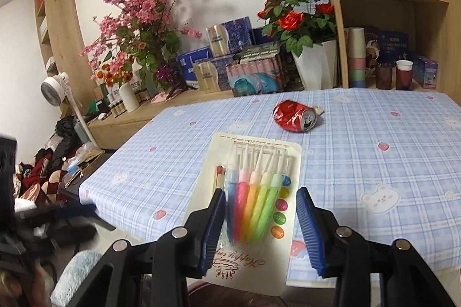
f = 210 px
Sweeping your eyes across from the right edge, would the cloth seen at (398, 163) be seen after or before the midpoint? before
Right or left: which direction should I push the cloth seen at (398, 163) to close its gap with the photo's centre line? left
